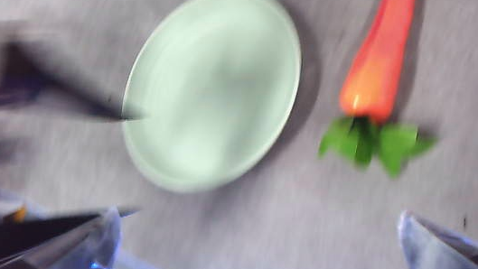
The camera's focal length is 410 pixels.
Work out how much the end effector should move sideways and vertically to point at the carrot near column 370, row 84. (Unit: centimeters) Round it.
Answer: 8 centimeters to the right, 0 centimeters up.
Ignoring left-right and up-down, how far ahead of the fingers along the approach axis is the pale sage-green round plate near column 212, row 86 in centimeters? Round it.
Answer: About 30 centimeters.
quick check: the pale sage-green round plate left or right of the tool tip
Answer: Left.
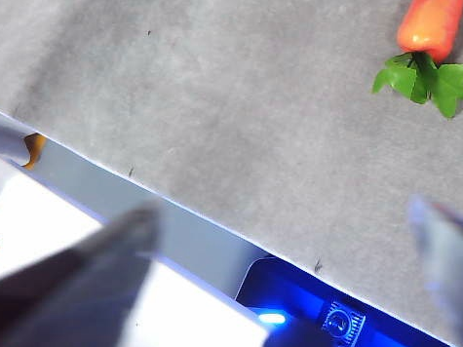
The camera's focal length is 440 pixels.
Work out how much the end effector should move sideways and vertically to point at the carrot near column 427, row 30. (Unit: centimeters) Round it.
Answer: 10 centimeters to the right, 2 centimeters up.
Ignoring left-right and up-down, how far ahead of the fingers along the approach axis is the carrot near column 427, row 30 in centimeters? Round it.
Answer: About 21 centimeters.
